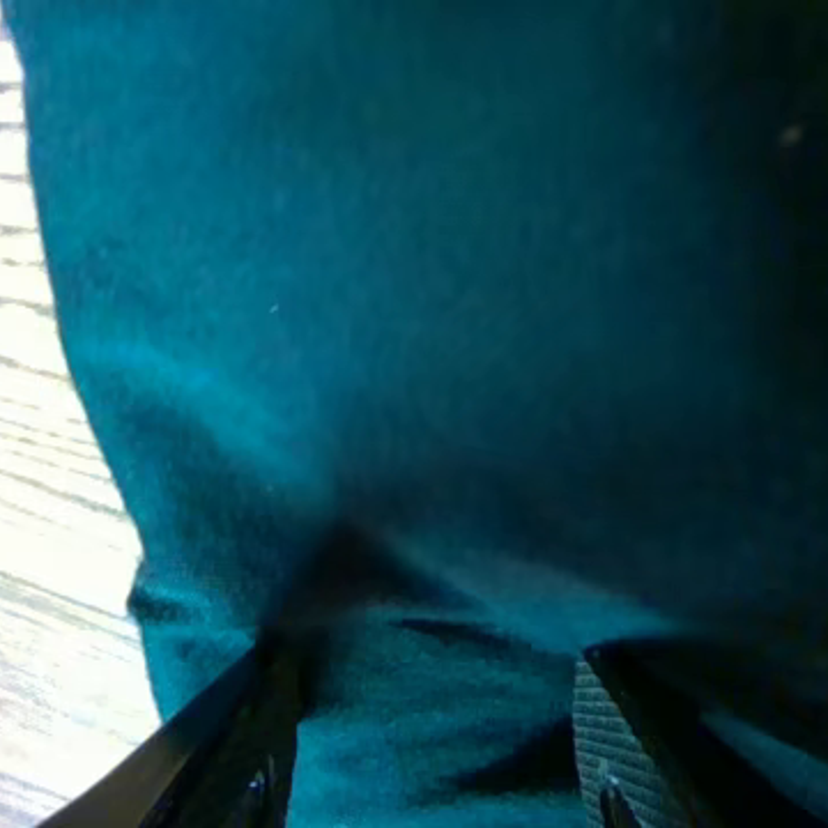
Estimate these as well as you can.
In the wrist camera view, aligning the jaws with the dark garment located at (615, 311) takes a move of 2.3 centimetres right and 4.3 centimetres up.
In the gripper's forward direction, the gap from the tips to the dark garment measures 1.9 centimetres.
